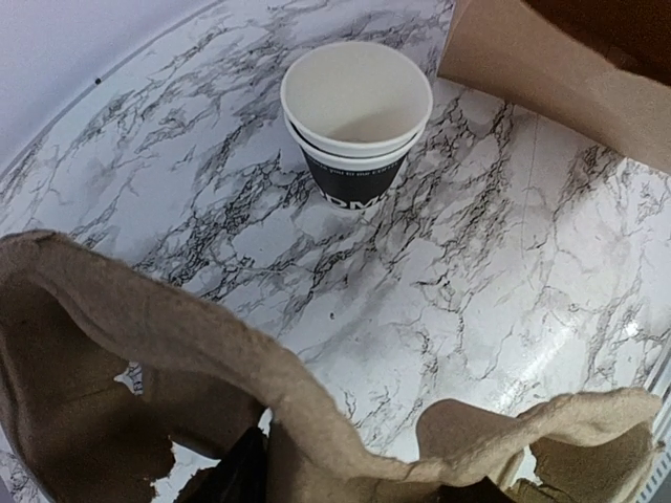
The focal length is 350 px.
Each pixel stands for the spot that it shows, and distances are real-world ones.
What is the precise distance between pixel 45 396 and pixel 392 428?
24.4 cm

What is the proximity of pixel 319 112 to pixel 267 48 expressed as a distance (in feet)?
0.803

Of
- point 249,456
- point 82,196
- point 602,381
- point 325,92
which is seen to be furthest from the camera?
point 82,196

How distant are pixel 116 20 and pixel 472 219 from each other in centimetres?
50.3

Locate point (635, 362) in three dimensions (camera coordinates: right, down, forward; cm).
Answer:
(30.1, 10.6, 26.6)

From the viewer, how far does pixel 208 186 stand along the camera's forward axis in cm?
31.4

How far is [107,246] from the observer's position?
299 mm

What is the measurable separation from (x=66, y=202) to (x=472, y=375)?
0.450 metres

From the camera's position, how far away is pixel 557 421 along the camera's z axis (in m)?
0.063

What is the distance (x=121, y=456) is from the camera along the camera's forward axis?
0.093 meters

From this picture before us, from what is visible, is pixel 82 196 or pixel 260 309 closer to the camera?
pixel 260 309

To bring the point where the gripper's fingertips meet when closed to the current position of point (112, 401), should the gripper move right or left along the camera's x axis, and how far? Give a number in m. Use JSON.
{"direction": "left", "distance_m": 0.080}

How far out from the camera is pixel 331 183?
24.3 cm

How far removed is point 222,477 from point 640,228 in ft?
1.453

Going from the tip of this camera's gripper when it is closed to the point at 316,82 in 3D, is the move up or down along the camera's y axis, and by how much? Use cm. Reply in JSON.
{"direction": "up", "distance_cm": 16.1}

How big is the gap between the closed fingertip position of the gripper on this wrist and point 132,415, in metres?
0.075

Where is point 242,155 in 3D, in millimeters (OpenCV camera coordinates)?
(-95, -99, 322)

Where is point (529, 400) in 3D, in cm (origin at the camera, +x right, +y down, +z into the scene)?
(16.4, 12.4, 26.2)

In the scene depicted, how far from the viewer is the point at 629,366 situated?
26.5cm

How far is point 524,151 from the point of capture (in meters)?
0.324

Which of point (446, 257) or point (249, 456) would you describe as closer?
point (249, 456)

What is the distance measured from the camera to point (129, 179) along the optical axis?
0.317 metres

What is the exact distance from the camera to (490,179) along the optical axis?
315mm

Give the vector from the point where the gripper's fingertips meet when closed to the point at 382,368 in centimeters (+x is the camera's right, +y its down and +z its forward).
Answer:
(3.1, 3.4, 17.9)

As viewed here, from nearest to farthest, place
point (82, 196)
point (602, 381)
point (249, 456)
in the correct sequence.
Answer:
point (249, 456), point (602, 381), point (82, 196)

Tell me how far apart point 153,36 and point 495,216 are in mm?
495

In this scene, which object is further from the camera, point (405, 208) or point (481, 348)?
point (405, 208)
